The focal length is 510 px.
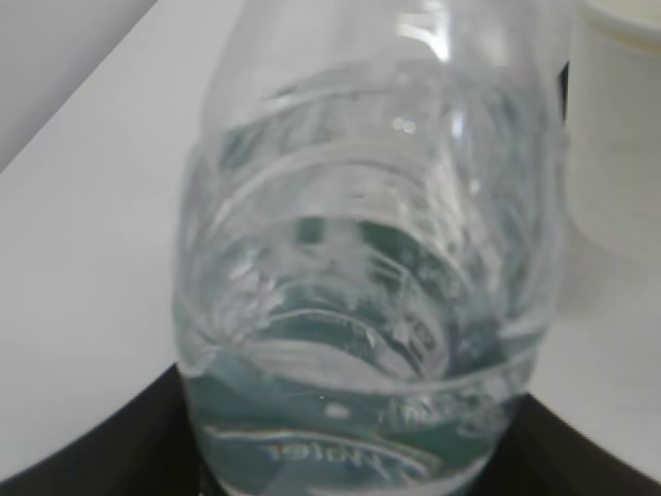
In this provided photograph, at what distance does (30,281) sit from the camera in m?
0.28

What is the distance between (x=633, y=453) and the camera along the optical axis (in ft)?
0.61

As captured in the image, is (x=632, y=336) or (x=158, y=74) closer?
(x=632, y=336)

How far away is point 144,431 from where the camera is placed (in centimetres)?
7.9

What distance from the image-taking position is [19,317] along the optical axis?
27.0 centimetres

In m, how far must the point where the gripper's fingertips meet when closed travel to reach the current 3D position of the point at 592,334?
0.14

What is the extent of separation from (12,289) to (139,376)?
0.330 ft

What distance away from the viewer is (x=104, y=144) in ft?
1.07

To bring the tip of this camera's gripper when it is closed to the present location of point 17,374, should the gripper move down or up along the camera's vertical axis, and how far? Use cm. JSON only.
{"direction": "down", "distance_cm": 3.7}

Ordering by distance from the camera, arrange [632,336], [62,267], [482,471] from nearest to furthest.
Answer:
1. [482,471]
2. [632,336]
3. [62,267]

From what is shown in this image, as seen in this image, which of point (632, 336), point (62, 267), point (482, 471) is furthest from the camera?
point (62, 267)

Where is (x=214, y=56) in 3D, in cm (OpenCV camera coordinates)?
(-8.2, -12.2, 34.9)

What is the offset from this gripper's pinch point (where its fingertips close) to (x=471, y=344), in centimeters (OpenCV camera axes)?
(6.0, 1.8, 11.0)

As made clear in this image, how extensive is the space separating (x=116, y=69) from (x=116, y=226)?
13.7 cm

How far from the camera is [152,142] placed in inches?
12.53

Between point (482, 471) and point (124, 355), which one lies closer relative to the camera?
point (482, 471)

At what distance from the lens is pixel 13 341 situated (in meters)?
0.26

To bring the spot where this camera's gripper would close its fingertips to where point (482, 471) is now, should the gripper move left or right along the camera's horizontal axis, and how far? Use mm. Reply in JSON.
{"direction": "right", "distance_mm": 26}

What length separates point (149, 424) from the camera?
0.08 meters

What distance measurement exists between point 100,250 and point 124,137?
0.08m

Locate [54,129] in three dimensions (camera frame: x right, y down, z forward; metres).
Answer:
(-0.187, -0.070, 0.343)

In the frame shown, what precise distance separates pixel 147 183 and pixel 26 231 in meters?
0.07

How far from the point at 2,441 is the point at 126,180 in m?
0.15

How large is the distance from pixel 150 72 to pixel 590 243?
295mm

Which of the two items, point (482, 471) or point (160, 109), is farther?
point (160, 109)

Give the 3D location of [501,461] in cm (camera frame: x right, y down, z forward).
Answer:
(2.9, 3.9, 8.8)

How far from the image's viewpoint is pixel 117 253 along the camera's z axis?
27.9 cm
